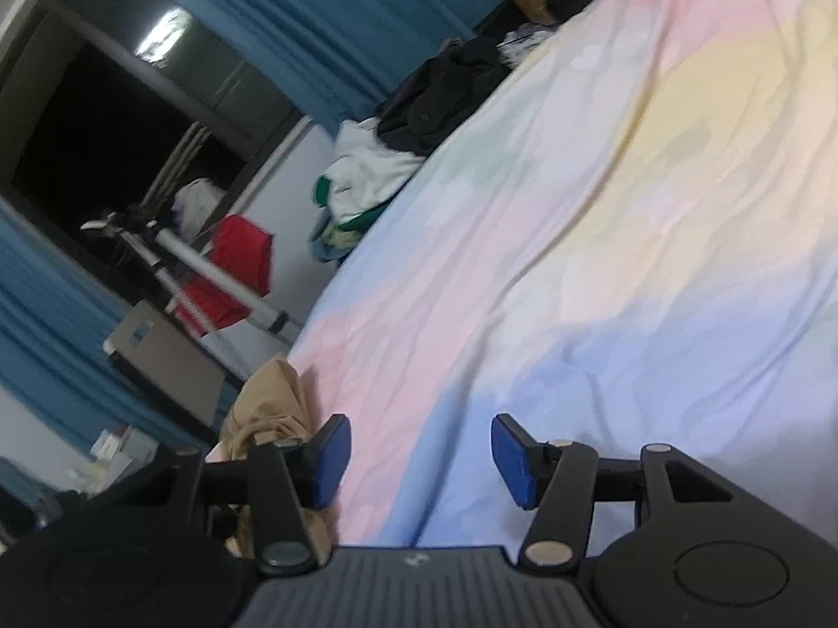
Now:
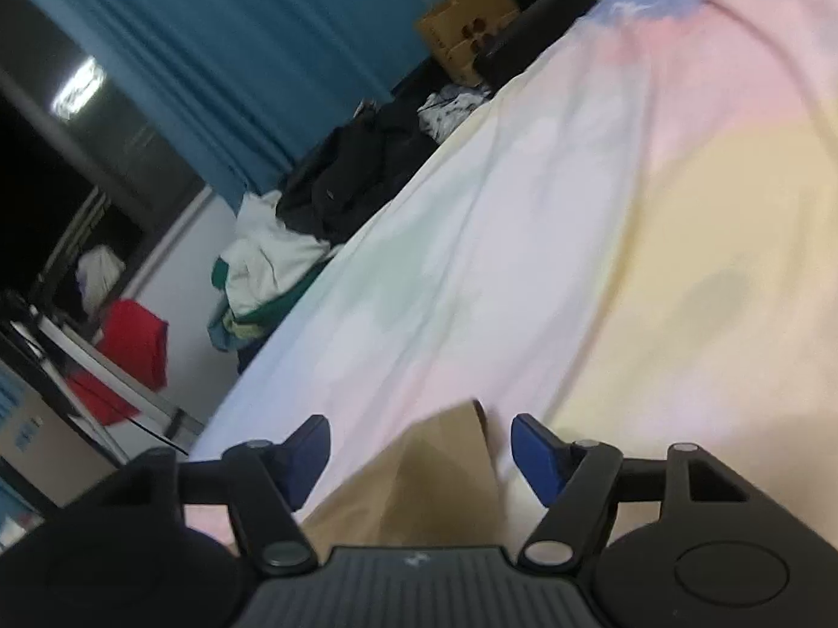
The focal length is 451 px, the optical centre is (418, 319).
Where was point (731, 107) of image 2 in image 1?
[717, 31]
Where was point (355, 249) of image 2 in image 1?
[453, 142]
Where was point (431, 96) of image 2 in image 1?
[510, 33]
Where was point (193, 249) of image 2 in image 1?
[293, 173]
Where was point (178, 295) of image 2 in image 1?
[279, 214]
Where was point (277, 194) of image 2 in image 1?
[375, 120]
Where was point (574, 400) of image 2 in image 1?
[597, 201]
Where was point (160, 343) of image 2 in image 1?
[265, 254]
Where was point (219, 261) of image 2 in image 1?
[321, 179]
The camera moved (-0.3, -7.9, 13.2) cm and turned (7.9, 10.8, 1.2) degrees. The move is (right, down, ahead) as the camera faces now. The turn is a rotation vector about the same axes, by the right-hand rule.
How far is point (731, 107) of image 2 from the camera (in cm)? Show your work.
Match in image 1: (717, 31)
Lens distortion: too large to triangulate
Estimated depth ≈ 21.8 cm
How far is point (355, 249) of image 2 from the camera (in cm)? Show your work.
Match in image 1: (453, 142)
Lens distortion: too large to triangulate
Estimated depth ≈ 42.9 cm
